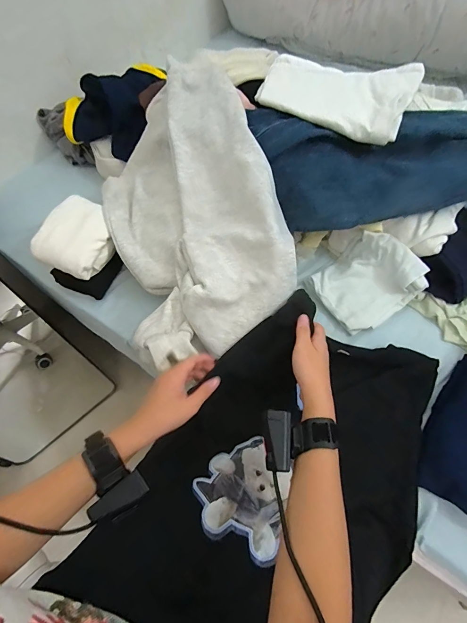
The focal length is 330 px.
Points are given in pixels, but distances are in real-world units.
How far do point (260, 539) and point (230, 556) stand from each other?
47 mm

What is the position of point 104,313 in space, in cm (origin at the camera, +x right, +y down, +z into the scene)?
(-26.2, 0.4, 66.8)

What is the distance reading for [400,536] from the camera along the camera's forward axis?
472 millimetres

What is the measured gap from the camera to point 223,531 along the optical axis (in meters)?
0.47

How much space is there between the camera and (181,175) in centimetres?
57.9

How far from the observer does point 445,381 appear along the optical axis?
539 millimetres

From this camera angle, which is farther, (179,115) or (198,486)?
(179,115)

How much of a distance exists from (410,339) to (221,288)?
351 millimetres

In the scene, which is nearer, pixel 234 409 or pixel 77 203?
pixel 234 409

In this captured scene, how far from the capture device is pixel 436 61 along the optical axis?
2.945 feet

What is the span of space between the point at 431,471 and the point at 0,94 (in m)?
1.25

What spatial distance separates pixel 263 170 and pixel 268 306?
0.709 feet

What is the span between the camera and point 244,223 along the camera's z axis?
0.53 m

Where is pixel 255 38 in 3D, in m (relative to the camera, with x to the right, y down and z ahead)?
(0.075, -0.917, 1.099)

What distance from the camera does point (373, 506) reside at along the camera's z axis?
1.592ft

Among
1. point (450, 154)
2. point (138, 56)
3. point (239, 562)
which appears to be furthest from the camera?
point (138, 56)

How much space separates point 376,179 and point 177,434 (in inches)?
22.28

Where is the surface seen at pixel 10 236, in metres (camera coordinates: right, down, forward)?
(-0.540, -0.182, 0.793)

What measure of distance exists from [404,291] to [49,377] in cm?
132.5

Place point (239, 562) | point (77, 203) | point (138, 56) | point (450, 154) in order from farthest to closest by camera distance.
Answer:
point (138, 56) > point (77, 203) > point (450, 154) > point (239, 562)

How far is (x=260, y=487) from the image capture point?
0.51m

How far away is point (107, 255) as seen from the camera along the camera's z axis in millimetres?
645

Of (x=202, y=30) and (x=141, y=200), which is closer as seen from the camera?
(x=141, y=200)
